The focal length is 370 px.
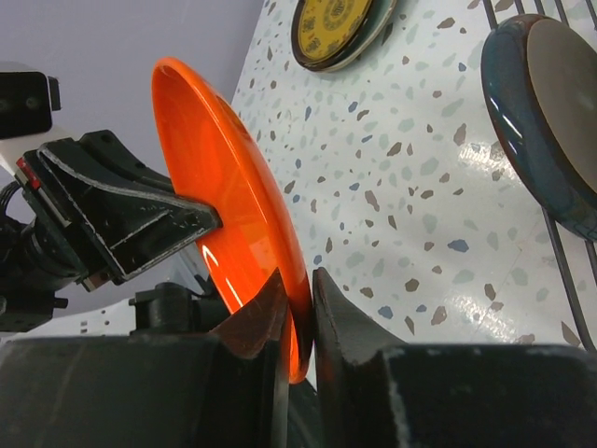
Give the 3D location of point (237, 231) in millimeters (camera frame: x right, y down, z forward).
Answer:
(-40, 1, 214)

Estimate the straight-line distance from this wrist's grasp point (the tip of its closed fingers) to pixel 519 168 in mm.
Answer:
115

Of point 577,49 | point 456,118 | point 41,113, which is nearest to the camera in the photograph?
point 577,49

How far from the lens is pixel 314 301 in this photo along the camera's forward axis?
116 millimetres

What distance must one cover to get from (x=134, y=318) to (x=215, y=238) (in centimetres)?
32.9

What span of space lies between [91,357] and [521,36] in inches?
8.90

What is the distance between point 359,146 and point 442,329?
226mm

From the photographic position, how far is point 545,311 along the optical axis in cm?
27.2

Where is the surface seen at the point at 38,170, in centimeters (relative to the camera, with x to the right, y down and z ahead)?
(-16.5, -3.7, 22.3)

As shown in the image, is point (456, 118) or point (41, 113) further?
point (456, 118)

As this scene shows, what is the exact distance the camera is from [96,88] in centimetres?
61.3

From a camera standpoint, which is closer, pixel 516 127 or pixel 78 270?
pixel 516 127

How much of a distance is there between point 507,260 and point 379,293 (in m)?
0.13

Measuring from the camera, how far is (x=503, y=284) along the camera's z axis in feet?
0.97

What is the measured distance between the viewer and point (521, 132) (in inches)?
6.65

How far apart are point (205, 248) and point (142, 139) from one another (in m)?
0.54

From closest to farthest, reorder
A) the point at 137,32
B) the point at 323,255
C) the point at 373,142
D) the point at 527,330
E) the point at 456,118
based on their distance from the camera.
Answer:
the point at 527,330 → the point at 456,118 → the point at 373,142 → the point at 323,255 → the point at 137,32

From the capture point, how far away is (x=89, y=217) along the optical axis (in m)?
0.23

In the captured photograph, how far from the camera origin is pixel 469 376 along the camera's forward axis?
3.2 centimetres

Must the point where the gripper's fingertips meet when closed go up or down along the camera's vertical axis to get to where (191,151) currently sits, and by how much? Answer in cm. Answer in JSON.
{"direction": "up", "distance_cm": 6.3}

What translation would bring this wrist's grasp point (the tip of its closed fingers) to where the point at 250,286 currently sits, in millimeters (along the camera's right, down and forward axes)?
(-31, 15, 62)

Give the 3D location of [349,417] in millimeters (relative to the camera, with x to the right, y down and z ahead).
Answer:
(7, 31, 60)

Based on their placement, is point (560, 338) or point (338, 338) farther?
point (560, 338)

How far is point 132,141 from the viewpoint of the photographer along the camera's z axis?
2.225 feet

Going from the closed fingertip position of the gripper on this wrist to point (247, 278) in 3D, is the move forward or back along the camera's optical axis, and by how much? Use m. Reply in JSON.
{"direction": "forward", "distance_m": 0.064}

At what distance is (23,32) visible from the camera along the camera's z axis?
537mm

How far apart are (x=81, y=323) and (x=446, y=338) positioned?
17.77 inches
